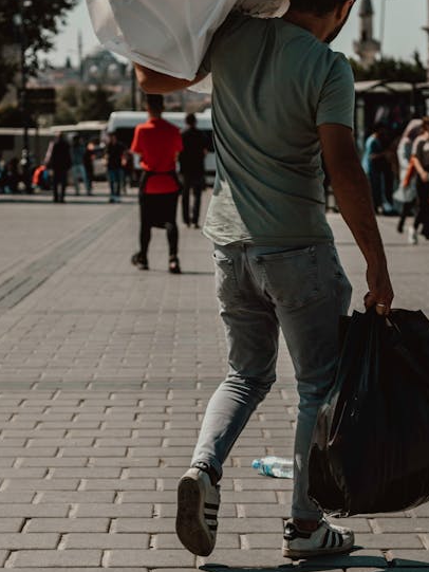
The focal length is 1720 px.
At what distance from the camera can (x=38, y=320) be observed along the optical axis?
39.1ft

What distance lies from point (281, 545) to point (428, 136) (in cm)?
1576

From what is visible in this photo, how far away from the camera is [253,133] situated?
4.84m

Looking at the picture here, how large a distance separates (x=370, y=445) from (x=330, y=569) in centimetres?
48

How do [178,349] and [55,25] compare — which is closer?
[178,349]

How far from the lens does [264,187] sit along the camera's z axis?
191 inches

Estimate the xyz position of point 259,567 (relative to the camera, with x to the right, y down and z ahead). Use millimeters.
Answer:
(128, 802, 4918)

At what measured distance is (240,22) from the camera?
4.90 metres

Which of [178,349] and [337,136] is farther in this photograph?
[178,349]

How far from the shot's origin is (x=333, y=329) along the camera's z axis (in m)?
4.95

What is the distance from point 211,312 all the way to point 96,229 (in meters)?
13.7

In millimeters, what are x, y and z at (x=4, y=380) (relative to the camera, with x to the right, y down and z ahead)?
(-1082, 485, 8836)

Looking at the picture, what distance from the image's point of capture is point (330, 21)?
4.93m

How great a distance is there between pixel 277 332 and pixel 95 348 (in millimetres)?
5135

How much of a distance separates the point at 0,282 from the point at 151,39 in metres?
10.6

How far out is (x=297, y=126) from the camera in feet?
15.7

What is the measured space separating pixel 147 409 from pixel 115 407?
0.17 metres

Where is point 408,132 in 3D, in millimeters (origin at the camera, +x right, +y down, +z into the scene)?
(2876, -2274, 25567)

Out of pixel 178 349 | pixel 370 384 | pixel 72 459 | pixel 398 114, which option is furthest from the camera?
pixel 398 114

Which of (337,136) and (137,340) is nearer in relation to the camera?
(337,136)

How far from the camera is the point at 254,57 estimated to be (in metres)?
4.83

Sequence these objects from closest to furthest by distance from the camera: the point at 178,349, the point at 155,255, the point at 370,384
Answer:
the point at 370,384 < the point at 178,349 < the point at 155,255

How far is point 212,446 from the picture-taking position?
4.98m
